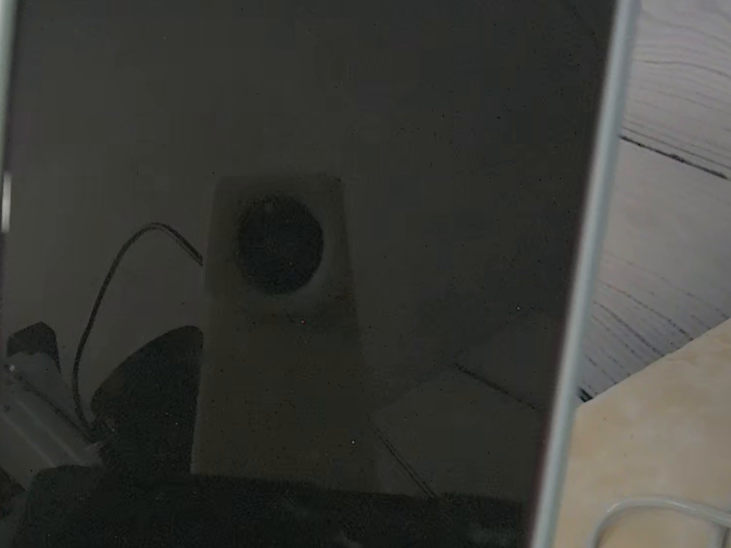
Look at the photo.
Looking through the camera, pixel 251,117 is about 0.069 m away.
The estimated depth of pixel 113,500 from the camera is 0.070 m.
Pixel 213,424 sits 0.072 m from the camera.
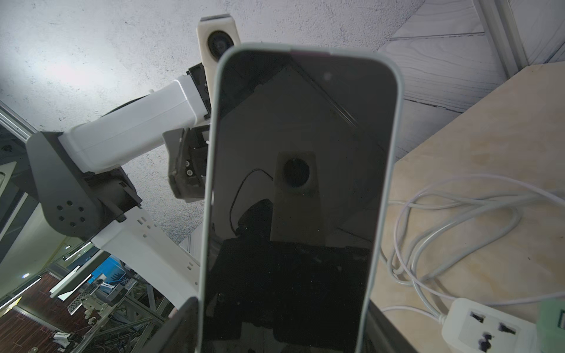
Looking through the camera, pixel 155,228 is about 0.311 m away.
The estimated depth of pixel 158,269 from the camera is 0.292 m.
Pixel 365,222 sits 0.073 m from the camera.
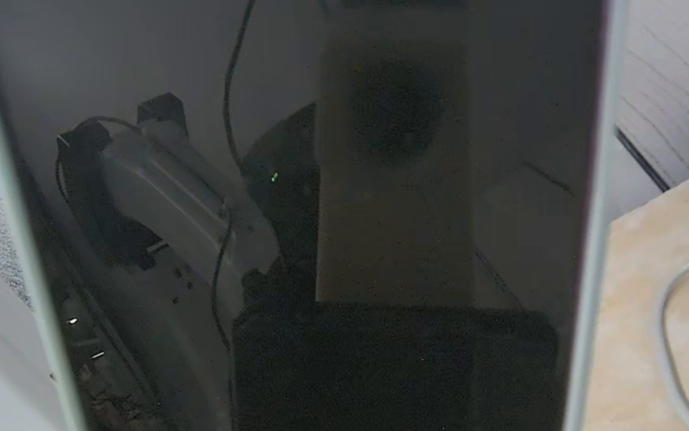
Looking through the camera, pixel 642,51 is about 0.465 m away.
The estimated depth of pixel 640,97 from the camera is 0.472 m.
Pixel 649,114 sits 0.475 m from the camera.
